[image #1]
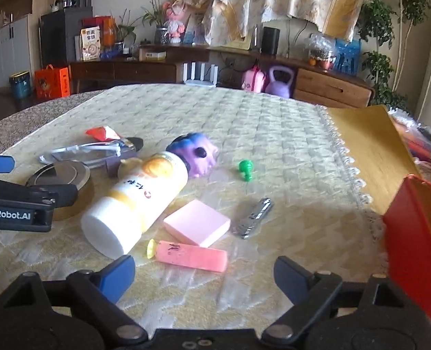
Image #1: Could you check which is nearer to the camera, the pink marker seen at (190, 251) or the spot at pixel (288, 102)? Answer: the pink marker seen at (190, 251)
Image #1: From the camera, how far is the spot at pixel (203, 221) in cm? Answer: 21.3 cm
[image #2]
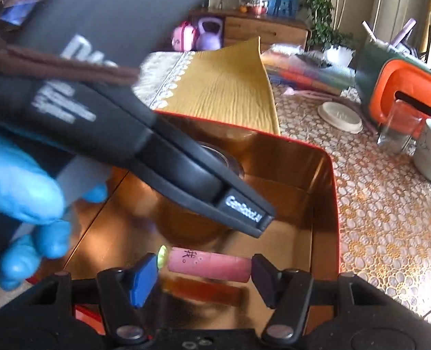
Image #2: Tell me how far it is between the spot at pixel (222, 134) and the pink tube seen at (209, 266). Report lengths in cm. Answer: 12.9 cm
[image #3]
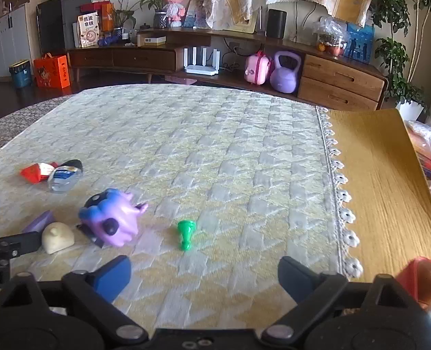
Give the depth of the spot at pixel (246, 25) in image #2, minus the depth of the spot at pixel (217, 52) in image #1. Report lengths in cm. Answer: -30.4 cm
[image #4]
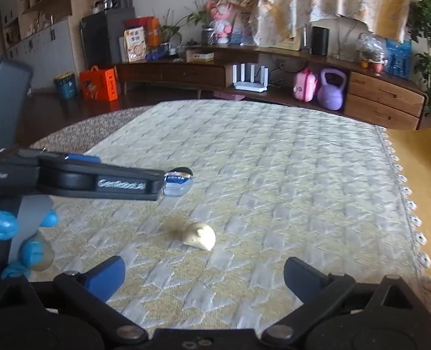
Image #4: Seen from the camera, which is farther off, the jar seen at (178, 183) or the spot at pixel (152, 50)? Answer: the spot at pixel (152, 50)
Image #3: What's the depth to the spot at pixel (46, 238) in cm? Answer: 17.9 cm
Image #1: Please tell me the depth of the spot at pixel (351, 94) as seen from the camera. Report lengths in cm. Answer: 140.0 cm
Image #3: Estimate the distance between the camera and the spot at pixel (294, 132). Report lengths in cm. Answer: 39.3 cm
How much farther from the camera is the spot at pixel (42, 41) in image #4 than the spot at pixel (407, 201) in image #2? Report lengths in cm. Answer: 222.1 cm
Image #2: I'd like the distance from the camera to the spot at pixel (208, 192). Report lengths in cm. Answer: 8.8 cm
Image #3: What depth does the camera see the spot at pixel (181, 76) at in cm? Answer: 167.2 cm
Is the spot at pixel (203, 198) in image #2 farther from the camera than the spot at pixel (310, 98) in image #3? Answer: no
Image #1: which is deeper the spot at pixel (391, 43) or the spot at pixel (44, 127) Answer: the spot at pixel (391, 43)
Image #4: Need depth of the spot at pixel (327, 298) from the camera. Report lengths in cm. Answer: 6.7 cm
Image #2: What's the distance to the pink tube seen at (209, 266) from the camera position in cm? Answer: 13.4 cm
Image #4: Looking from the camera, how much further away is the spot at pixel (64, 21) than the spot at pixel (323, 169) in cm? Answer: 177.3 cm
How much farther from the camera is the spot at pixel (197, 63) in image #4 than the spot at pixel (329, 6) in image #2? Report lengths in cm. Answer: 52.8 cm
